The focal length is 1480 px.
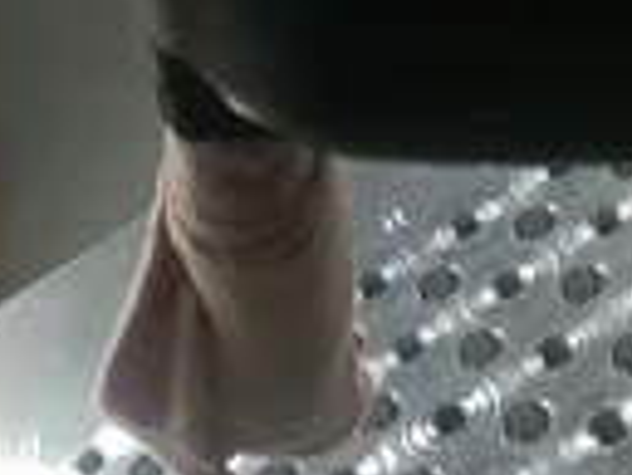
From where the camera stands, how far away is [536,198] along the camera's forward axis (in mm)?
263

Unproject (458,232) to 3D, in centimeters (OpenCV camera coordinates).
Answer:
(2.6, -0.1, 26.7)

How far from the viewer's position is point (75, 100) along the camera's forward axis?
186.3 centimetres

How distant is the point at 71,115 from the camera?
1.840 meters

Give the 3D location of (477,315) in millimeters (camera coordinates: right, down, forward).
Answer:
(27, 13, 249)

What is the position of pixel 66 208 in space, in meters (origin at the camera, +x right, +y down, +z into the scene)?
(-0.275, -0.032, 1.695)

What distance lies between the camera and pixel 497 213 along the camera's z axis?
26.5 centimetres

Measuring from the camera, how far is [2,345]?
0.311 meters

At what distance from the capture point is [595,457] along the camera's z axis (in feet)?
0.707

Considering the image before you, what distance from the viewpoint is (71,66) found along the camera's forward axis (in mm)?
1932

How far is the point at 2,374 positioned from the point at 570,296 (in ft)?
0.400

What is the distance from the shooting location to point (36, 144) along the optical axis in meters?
1.826

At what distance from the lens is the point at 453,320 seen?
0.251 metres
